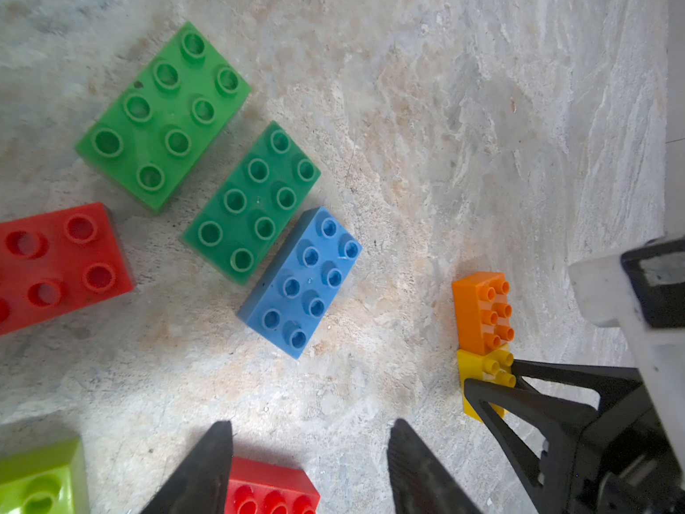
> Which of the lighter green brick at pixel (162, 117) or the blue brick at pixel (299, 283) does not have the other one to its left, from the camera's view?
the lighter green brick
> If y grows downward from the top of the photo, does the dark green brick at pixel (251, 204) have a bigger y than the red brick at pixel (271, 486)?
no
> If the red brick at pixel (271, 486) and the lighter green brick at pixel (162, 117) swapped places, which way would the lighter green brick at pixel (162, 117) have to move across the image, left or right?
right
